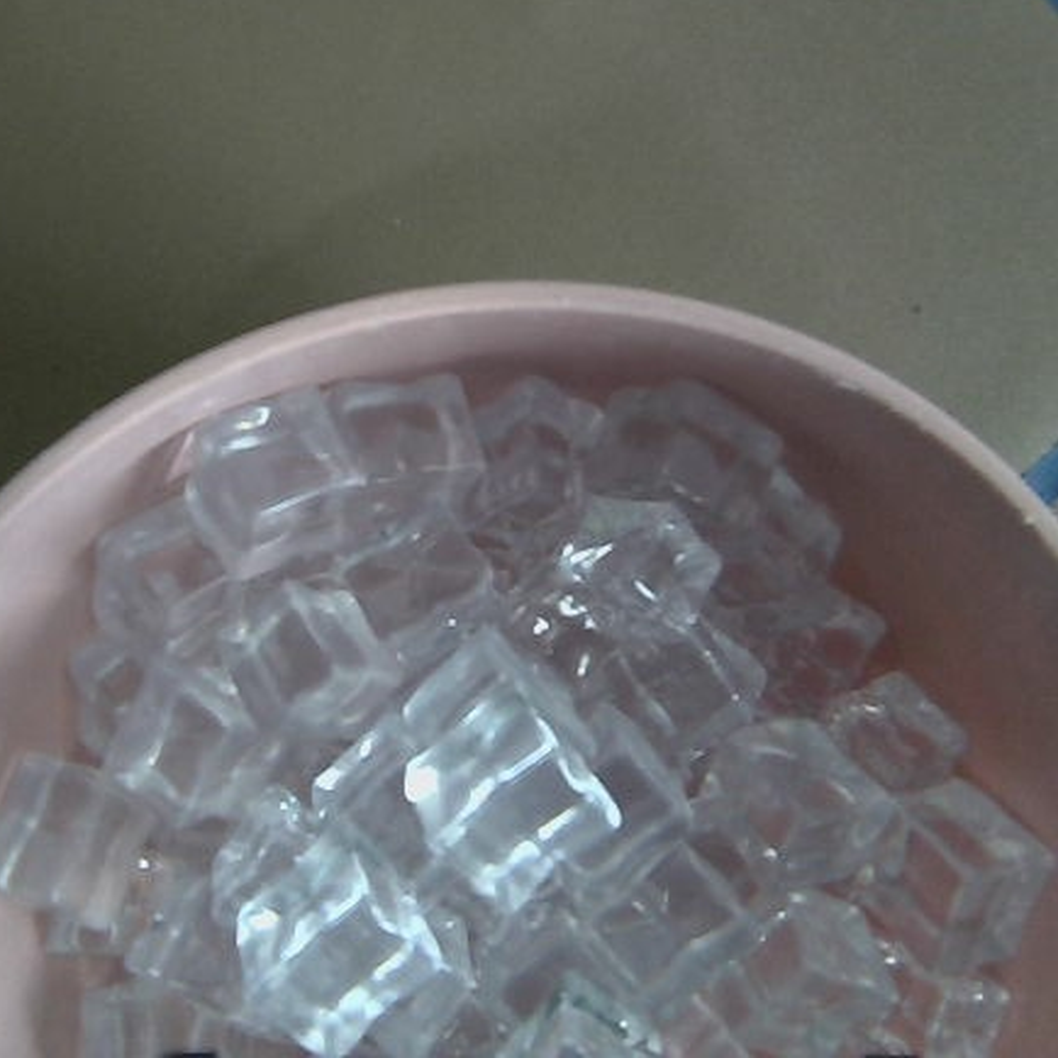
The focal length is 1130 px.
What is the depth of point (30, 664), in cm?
19.7
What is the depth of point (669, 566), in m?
0.186
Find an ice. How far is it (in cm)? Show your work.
Position in the image: (888, 727)
Edges: (862, 767), (929, 700)
Apparent size = √((929 - 862)² + (767 - 700)²) = 95 px
True size ≈ 1.8 cm
Distance = focal length · true size / apparent size = 1130 · 1.8 / 95 = 21.4 cm
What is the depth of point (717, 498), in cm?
19.1
